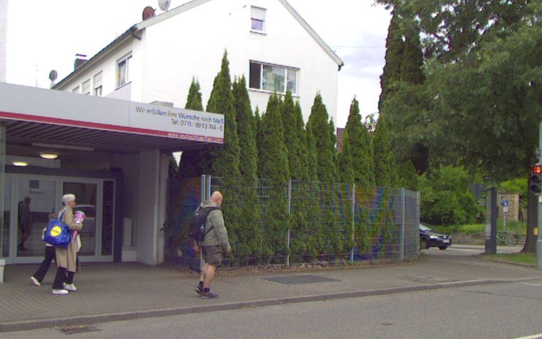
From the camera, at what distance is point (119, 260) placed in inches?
540

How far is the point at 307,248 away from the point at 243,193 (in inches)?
97.6

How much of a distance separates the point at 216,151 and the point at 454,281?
6047 millimetres

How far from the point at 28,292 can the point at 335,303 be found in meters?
5.07

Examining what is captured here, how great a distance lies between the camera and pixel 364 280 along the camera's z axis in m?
12.3

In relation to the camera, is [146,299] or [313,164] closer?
[146,299]

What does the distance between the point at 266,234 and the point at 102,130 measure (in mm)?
4723

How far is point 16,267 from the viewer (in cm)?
1126

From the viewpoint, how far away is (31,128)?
11385 millimetres

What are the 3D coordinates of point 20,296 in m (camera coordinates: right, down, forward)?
(-3.83, 1.87, 8.23)

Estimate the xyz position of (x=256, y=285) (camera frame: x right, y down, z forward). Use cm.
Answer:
(-29, 211, 1090)

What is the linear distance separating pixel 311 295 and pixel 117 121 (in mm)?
4841

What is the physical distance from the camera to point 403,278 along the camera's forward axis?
13061 millimetres

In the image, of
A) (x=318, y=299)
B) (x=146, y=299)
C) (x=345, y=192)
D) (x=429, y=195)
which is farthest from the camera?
(x=429, y=195)

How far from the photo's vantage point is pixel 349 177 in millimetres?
16390

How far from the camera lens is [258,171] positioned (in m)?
14.1

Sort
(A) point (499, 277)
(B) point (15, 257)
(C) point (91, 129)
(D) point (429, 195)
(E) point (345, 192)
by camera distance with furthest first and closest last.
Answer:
(D) point (429, 195) > (E) point (345, 192) > (A) point (499, 277) > (B) point (15, 257) > (C) point (91, 129)

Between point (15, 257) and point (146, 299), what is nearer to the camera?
point (146, 299)

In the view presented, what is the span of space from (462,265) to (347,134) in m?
4.68

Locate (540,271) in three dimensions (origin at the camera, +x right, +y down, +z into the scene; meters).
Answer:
(7.07, 2.66, 16.52)

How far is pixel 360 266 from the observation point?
14.6 m

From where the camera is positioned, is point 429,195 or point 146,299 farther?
point 429,195

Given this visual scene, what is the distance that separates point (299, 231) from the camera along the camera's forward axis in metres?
14.8
